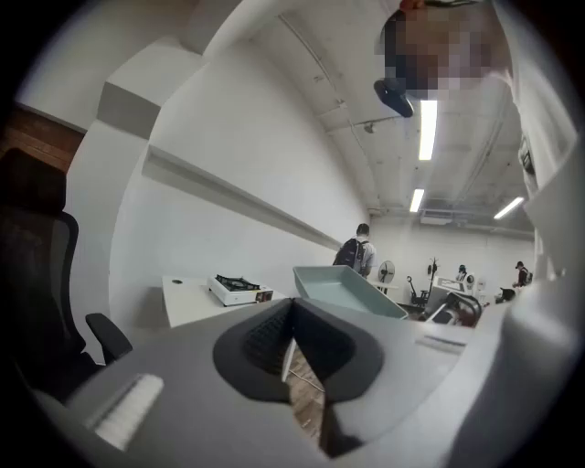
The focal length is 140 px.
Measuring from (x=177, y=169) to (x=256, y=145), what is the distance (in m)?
0.630

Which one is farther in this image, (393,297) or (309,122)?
(393,297)

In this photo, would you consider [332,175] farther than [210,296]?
Yes

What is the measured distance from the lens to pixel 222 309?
0.559m

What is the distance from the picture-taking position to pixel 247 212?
119.8 centimetres

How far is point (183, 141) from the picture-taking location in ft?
1.972

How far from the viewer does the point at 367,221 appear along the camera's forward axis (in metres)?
4.828

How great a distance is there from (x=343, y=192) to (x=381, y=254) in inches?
128.88

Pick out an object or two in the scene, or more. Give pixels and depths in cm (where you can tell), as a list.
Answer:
- pan [347,291]
- table [186,302]: 50.8 cm
- stove [239,289]: 68.0 cm

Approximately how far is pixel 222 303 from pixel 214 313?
10.7 cm

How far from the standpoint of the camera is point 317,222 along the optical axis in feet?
6.096

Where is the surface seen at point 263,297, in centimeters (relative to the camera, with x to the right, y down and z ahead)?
(-17.9, 38.1, 76.2)

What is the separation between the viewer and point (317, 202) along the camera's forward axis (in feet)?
5.991

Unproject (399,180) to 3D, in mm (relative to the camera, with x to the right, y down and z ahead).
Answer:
(2615, -1306, 2797)

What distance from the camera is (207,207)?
92.3 cm

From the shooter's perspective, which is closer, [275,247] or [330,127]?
[275,247]

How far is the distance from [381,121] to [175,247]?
103.49 inches

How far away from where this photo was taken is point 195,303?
1.735 ft
